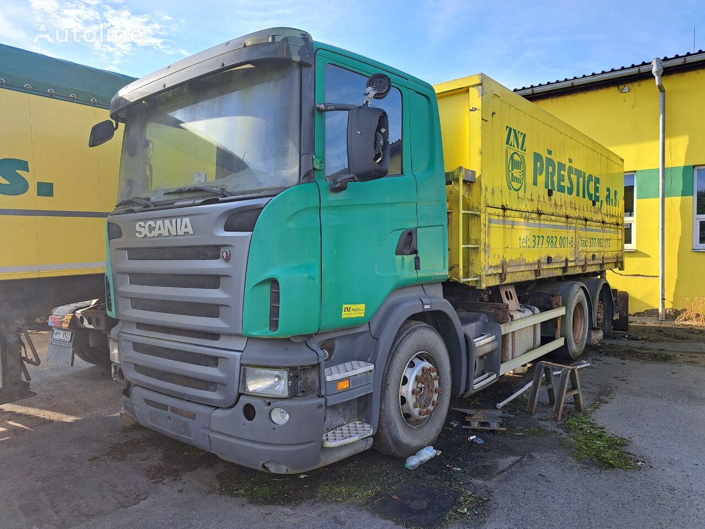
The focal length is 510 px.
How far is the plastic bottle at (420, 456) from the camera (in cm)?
375.0
